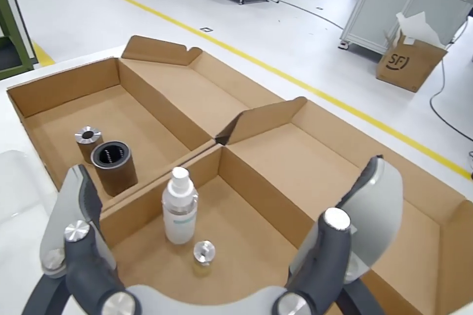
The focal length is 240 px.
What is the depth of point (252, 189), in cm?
34.2
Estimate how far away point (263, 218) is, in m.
0.347
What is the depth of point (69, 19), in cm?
229.3
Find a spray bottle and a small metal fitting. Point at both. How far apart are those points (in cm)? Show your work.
Spray bottle: at (179, 214), depth ≈ 25.1 cm
Small metal fitting: at (205, 251), depth ≈ 26.2 cm
Offset in the image plane ≈ 5.4 cm
Depth offset = 26.2 - 25.1 = 1.1 cm
Total distance = sqrt(offset in the image plane^2 + depth offset^2) = sqrt(5.4^2 + 1.1^2) = 5.5 cm
